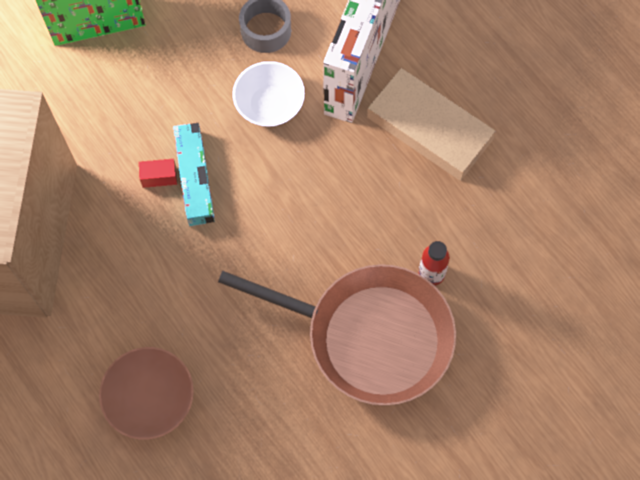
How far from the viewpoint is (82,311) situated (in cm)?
206.1

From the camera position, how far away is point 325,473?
1963 millimetres

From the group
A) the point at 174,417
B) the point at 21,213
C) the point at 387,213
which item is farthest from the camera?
the point at 387,213

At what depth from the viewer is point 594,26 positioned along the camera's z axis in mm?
2244

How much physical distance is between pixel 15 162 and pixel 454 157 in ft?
2.448

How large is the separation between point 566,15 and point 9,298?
44.29 inches

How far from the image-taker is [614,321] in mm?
2048

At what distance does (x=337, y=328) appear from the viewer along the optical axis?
6.702ft

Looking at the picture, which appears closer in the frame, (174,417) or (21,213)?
(21,213)

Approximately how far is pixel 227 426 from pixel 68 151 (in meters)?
0.545

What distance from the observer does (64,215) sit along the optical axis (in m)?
2.094

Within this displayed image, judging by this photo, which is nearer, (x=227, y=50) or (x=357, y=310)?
(x=357, y=310)

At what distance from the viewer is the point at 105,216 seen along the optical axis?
2.120 meters

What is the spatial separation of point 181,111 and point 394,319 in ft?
1.782

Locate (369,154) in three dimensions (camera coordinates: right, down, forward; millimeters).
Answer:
(88, -152, 2157)

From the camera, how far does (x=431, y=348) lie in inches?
79.91

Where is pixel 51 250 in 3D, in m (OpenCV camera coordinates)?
(-0.448, 0.018, 2.026)

